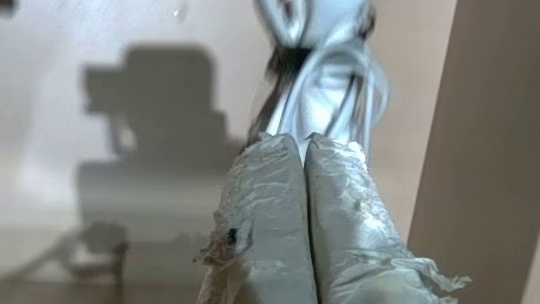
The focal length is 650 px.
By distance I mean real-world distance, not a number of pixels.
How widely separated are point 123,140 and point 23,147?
5.3cm

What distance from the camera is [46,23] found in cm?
33.3

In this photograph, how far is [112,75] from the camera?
0.347m

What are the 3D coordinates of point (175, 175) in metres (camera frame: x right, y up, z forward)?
(-0.054, -0.014, 0.366)

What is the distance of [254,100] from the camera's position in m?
0.368

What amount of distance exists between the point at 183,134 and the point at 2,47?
10.4cm

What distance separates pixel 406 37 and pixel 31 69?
0.209 meters

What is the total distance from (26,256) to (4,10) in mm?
132

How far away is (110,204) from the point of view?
0.360 m

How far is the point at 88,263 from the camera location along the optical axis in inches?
14.30

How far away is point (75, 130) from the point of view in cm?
34.8

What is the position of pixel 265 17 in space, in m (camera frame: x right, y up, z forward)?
(-0.003, 0.071, 0.352)

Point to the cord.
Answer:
[327,63]

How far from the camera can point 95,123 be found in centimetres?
35.0

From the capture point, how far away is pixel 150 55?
1.147ft
